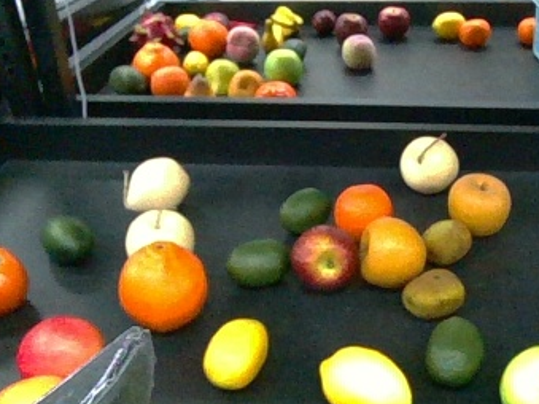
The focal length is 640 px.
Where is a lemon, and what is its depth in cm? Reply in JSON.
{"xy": [366, 387], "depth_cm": 59.6}
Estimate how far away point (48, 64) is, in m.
1.091
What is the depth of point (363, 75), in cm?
151.8
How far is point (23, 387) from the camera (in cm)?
55.8
